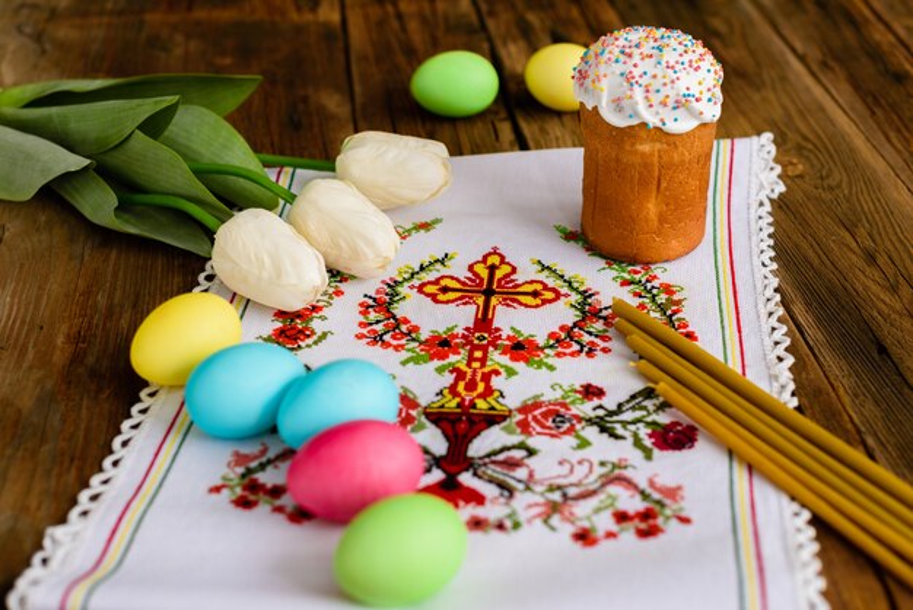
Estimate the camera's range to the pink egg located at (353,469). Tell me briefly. I'd say 74.7 centimeters.
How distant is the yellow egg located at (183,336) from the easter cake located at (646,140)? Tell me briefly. It comes to 25.1 centimeters.
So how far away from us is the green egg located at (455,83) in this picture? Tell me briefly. Estimated at 109.4 centimeters.
